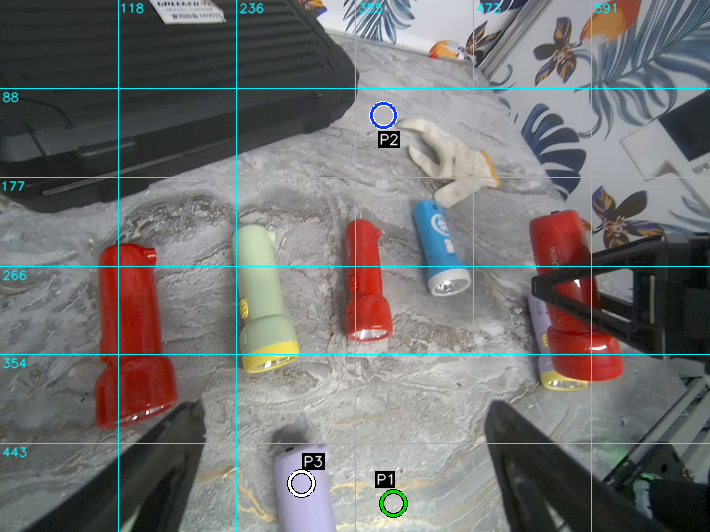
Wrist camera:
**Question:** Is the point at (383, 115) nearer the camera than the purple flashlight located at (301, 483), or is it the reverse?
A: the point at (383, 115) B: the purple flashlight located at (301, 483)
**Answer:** B

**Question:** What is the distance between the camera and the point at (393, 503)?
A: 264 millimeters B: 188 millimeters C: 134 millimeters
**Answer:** A

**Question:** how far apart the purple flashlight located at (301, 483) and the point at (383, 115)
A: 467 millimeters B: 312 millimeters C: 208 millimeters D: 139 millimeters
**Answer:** A

